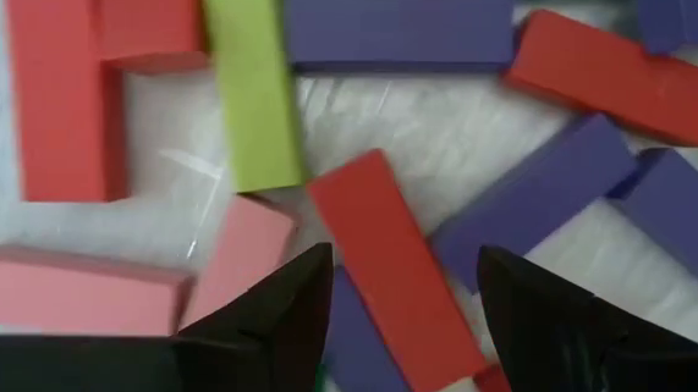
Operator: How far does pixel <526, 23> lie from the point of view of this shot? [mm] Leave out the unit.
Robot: 133
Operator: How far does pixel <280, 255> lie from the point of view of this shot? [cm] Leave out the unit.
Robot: 13.8
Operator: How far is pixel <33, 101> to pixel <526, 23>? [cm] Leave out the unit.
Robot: 16.6
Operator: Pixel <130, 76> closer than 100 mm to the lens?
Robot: nope
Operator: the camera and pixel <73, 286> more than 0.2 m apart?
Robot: nope
